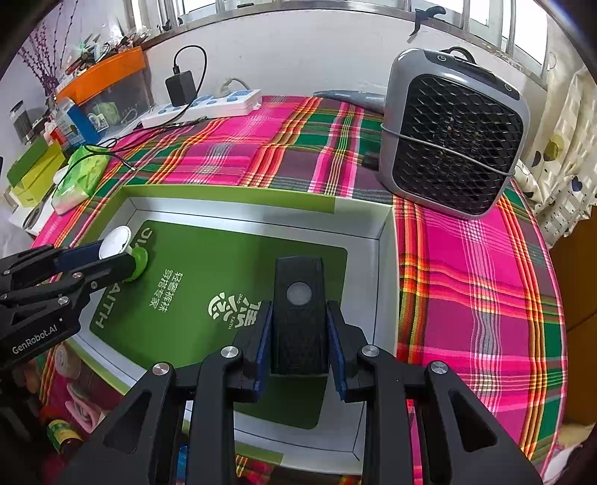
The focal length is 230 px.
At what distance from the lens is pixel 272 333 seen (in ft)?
0.34

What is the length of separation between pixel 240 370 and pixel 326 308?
5.2cm

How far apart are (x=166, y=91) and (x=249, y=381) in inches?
28.68

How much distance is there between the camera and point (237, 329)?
0.417 feet

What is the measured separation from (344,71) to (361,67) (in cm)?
3.9

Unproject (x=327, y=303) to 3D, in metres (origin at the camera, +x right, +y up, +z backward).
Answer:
(0.015, -0.027, -0.112)

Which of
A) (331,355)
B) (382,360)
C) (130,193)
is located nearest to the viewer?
(382,360)

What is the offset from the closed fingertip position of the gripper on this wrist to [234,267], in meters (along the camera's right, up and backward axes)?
(-0.044, 0.025, -0.022)

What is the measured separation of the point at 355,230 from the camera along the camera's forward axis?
0.510 ft

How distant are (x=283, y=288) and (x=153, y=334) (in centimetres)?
9.7

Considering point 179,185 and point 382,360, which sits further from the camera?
point 179,185

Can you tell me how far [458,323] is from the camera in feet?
0.39

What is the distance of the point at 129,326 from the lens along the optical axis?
0.13m

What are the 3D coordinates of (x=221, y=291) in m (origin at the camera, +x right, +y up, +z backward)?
(-0.049, -0.027, -0.142)

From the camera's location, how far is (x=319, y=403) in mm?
102

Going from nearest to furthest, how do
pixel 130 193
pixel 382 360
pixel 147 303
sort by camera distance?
1. pixel 382 360
2. pixel 147 303
3. pixel 130 193

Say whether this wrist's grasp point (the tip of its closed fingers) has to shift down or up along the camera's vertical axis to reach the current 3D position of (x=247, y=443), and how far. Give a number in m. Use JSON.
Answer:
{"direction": "down", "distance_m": 0.067}

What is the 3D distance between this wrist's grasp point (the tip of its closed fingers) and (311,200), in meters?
0.07

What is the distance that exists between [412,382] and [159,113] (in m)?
0.51

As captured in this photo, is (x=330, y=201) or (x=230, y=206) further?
(x=230, y=206)

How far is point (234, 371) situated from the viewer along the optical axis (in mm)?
71

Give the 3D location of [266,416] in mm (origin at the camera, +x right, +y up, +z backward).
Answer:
(-16, -88, -98)

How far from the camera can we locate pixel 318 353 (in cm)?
9.8

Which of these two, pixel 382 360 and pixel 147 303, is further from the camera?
pixel 147 303

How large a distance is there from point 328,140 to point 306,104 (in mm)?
139

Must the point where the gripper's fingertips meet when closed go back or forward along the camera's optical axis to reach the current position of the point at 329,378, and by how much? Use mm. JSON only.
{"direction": "back", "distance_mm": 20}

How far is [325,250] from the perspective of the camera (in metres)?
0.15
